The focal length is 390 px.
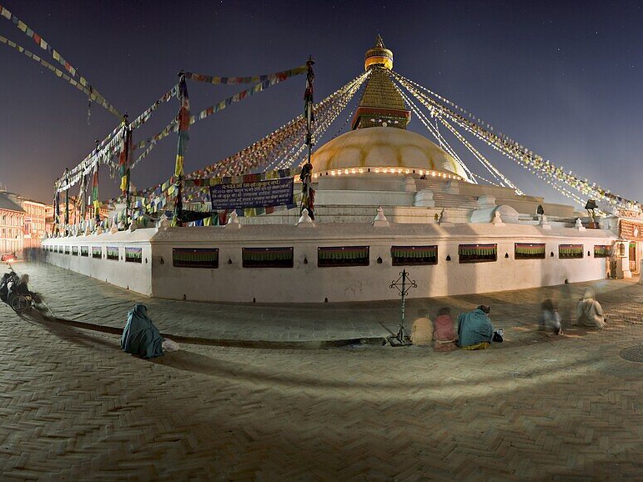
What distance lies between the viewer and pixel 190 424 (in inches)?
176

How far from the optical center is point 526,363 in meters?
6.76

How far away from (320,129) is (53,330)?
69.2 feet

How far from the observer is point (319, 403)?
5.14 meters

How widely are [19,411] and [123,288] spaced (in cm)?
1161

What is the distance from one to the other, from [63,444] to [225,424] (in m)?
1.62

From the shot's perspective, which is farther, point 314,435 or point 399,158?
point 399,158

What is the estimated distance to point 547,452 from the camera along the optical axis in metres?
3.88

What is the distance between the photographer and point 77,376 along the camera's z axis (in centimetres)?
606

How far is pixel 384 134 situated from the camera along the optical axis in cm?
2730

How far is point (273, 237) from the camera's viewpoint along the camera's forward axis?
12165mm

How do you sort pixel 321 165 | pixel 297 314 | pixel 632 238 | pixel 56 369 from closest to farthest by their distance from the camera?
pixel 56 369, pixel 297 314, pixel 632 238, pixel 321 165

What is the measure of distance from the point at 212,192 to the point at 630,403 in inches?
474

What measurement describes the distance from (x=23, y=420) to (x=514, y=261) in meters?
15.5

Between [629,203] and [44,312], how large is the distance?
2920cm

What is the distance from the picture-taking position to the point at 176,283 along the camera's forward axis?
12.8m

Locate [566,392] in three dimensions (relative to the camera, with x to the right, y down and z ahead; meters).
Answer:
(3.43, 2.11, 5.42)

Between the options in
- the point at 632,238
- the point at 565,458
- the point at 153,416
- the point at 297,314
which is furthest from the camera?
the point at 632,238

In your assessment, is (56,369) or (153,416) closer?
(153,416)

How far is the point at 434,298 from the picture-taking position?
43.2 ft

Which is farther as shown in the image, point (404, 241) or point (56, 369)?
point (404, 241)

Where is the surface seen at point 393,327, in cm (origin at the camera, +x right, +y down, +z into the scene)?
(168, 202, 913)

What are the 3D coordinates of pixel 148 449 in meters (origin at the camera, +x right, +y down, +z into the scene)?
(-1.73, 2.09, 3.91)
